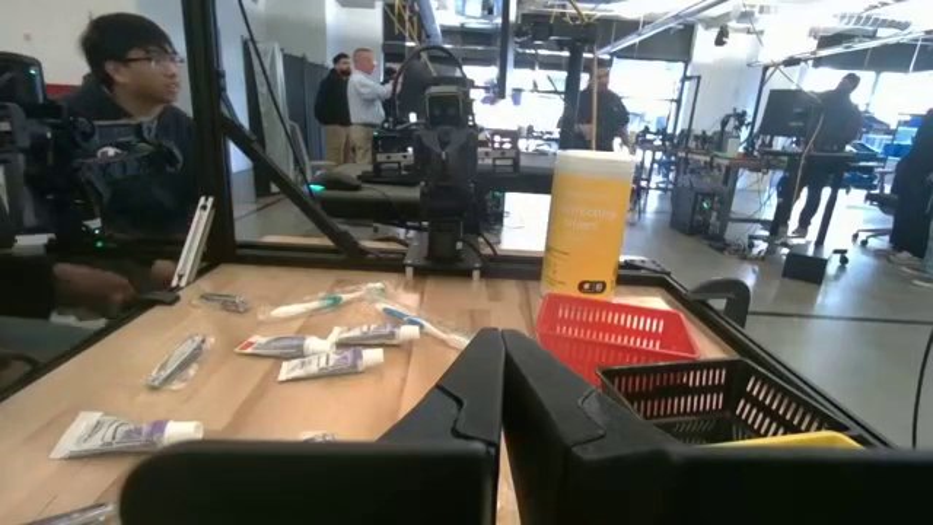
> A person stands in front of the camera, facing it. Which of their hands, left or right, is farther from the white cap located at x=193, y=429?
left
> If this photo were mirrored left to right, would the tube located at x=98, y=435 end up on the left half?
no
